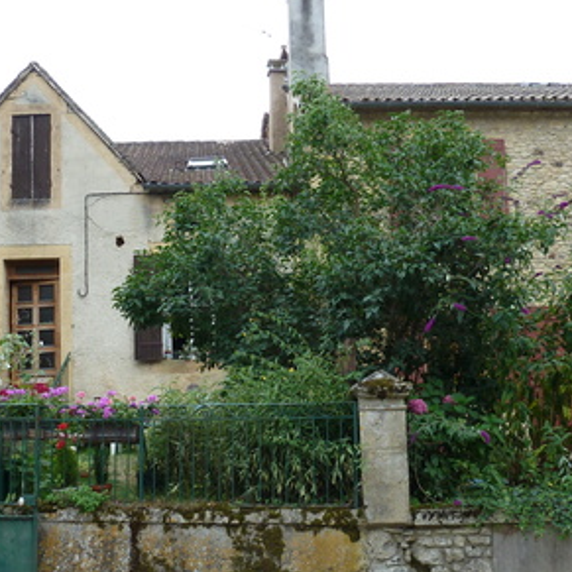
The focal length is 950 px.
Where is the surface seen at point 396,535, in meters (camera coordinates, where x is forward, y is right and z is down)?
(7.92, 0.93, 2.11)

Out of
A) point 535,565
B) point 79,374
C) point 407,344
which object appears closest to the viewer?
point 535,565

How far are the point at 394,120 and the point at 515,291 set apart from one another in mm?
2338

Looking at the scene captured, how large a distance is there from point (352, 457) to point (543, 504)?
1.64 m

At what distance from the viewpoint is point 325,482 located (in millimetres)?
8177

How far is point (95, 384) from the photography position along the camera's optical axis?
52.9 feet

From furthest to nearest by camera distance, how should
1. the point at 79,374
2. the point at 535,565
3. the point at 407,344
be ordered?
1. the point at 79,374
2. the point at 407,344
3. the point at 535,565

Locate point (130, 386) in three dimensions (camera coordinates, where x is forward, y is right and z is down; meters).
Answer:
(16.14, -2.68, 1.73)

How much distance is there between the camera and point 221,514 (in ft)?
26.1

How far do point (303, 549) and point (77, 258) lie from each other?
32.1ft

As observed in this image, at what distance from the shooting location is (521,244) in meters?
8.95

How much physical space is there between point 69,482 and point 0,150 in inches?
391

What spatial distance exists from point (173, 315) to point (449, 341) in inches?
122

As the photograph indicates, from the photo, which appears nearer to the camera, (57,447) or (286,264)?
(57,447)

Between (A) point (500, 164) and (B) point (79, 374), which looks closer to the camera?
(A) point (500, 164)

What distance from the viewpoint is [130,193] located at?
16.6m

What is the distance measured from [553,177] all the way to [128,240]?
24.6 ft

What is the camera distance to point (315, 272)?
9816 mm

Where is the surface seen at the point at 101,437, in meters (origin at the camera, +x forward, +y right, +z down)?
(8.37, -1.66, 1.36)

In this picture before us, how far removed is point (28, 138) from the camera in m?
16.9

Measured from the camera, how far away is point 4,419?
8240 mm

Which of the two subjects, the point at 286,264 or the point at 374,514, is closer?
the point at 374,514

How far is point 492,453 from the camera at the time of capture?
8.67m
